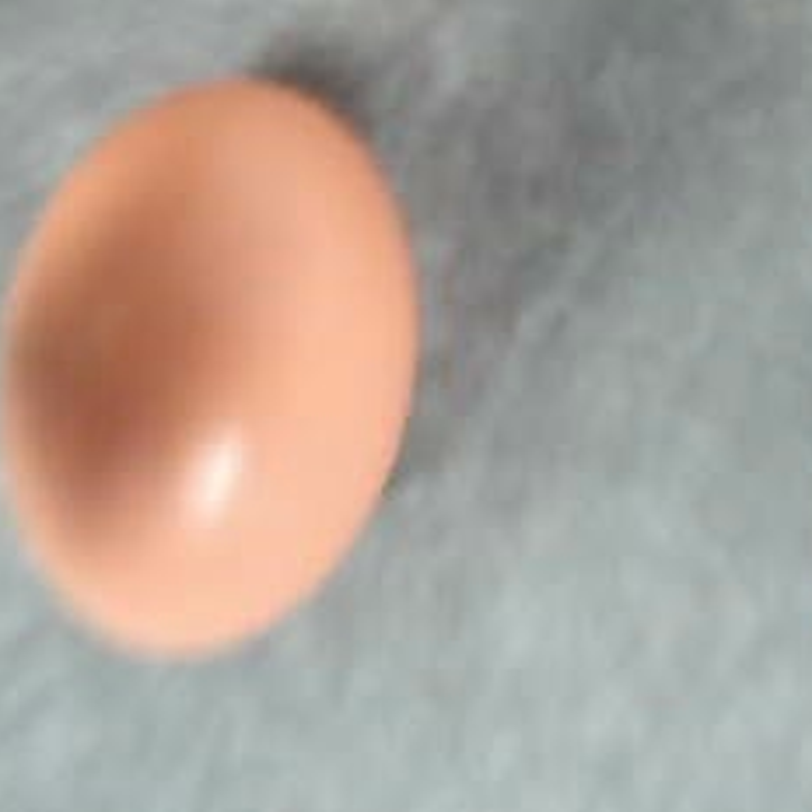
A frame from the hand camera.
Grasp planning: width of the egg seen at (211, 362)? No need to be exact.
4 centimetres, roughly.

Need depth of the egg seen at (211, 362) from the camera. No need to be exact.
It's 16 centimetres away.

